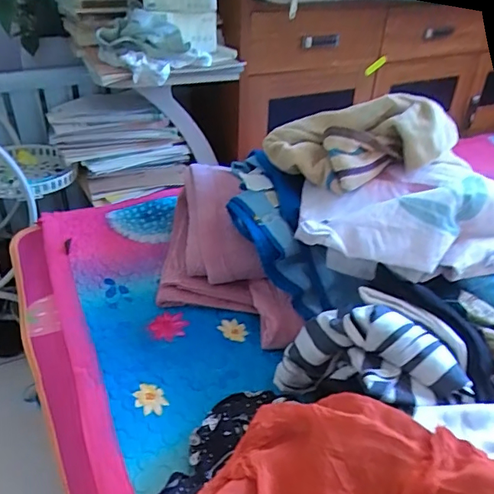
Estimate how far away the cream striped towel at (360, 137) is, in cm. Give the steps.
Opposite edges: (279, 169), (450, 117)
Actual span ≈ 27.1 cm
Apparent span = √((450 − 279)² + (169 − 117)²) = 179 px
Focal length ≈ 470 px
Distance = focal length × actual span / apparent span = 470 × 27.1 / 179 = 71.2 cm
